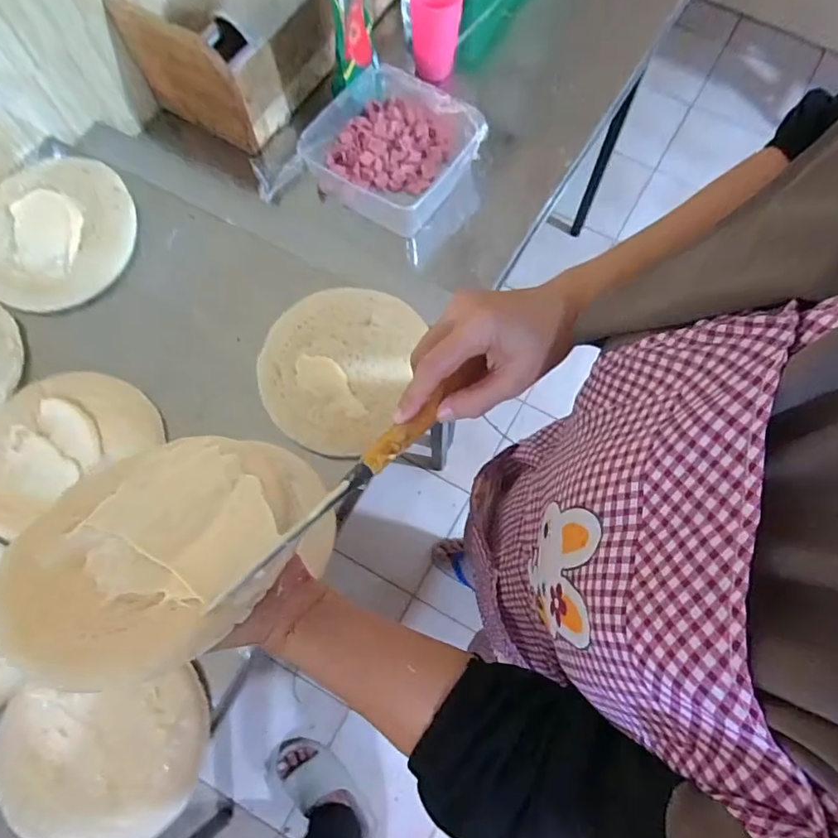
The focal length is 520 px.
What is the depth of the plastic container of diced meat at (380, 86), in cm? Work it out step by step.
Opposite edges: (327, 106), (454, 188)
Real span ≈ 21.6 cm
Apparent span = √((454 − 327)² + (188 − 106)²) = 151 px
Distance = focal length × real span ÷ apparent span = 520 × 21.6 ÷ 151 = 74.4 cm
